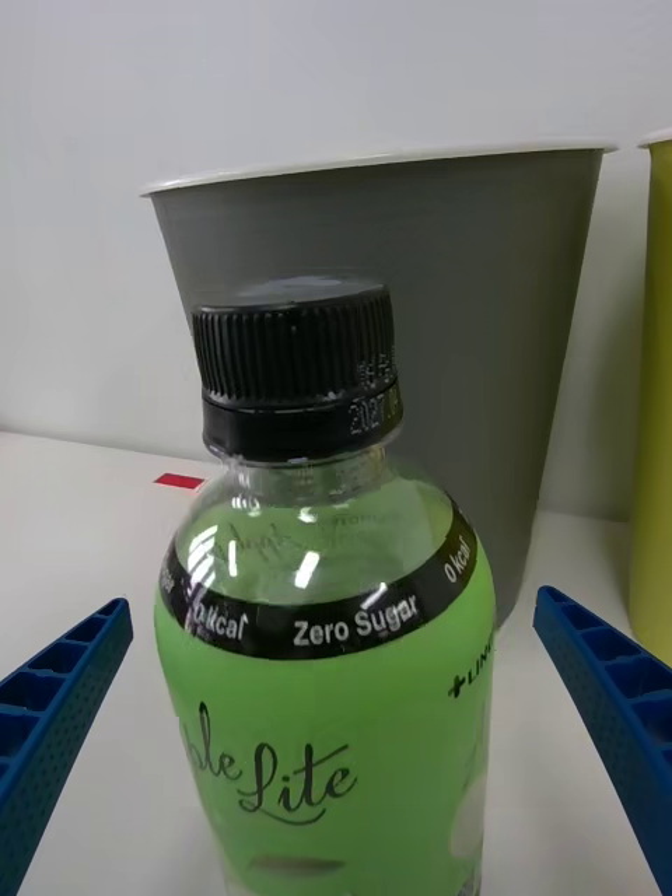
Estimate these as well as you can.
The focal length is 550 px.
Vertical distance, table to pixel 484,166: 22.6 centimetres
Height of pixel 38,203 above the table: 23.9 centimetres
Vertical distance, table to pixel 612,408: 8.1 centimetres
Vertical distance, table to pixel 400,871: 11.3 centimetres
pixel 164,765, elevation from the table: 0.0 centimetres
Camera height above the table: 22.1 centimetres
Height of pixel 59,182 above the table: 25.3 centimetres
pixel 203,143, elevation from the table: 26.5 centimetres
